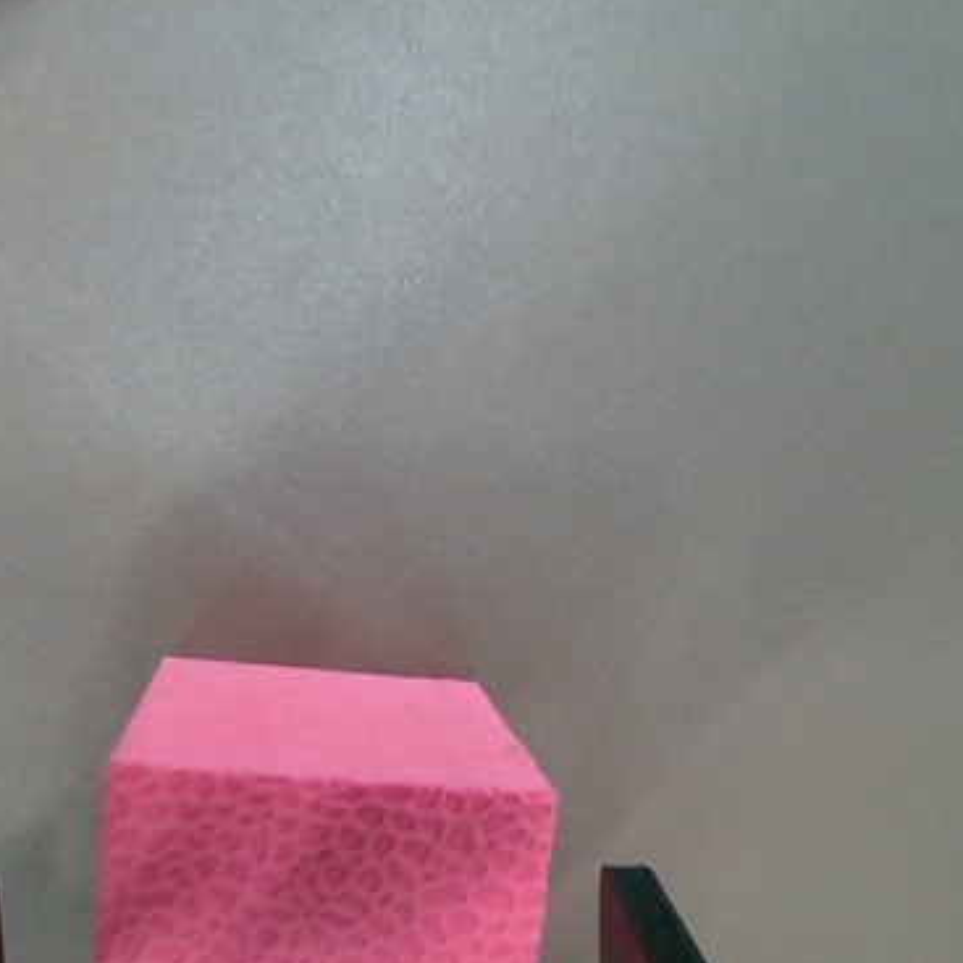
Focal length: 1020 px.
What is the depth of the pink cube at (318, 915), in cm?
13.8
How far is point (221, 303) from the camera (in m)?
0.184
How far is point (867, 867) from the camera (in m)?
0.204
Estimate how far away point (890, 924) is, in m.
0.206
